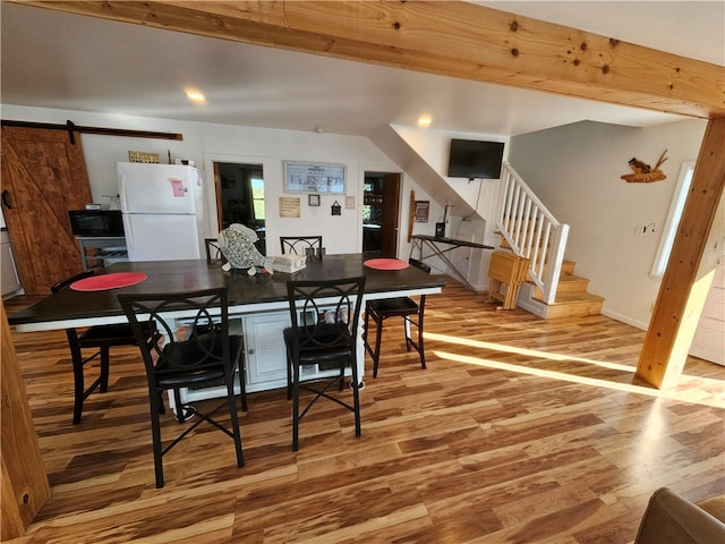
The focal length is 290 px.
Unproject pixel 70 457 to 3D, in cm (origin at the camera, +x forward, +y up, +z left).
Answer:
(160, -103, 162)

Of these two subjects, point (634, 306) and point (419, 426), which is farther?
point (634, 306)

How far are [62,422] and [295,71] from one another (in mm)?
2829

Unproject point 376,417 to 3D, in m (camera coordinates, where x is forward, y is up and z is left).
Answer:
(1.94, -0.98, -0.10)

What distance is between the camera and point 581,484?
1524 mm

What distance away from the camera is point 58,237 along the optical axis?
370 centimetres

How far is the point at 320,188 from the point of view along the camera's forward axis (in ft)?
14.8

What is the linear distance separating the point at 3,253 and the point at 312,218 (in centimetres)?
379

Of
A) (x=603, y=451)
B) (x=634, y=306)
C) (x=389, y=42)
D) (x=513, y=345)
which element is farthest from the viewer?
(x=634, y=306)

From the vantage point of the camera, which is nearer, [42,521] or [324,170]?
[42,521]

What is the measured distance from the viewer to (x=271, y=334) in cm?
201

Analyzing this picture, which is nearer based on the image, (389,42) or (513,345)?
(389,42)

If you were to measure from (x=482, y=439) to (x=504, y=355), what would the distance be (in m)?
1.18

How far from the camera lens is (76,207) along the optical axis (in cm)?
367

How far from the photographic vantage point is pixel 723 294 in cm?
272

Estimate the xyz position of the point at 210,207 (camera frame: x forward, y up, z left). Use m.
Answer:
(4.16, 0.92, 2.20)

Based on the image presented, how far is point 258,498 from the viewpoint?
1408 mm

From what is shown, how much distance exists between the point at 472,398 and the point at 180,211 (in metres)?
3.60

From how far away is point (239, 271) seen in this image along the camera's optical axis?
81.5 inches

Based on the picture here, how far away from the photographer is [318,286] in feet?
4.75

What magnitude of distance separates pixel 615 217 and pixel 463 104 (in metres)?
2.58

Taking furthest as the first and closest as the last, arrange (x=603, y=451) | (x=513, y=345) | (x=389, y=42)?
1. (x=513, y=345)
2. (x=603, y=451)
3. (x=389, y=42)

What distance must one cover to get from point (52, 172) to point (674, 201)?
7.21m
